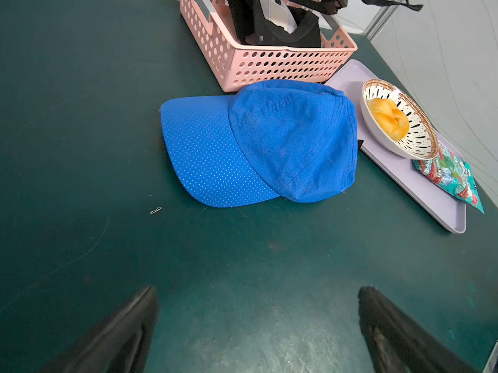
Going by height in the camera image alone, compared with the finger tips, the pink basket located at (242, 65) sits higher.
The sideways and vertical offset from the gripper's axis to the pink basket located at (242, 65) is 1 inch left and 4 inches up.
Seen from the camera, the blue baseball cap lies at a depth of 10 inches.
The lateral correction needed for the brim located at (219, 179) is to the left.
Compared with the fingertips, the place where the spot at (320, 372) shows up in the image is lower.
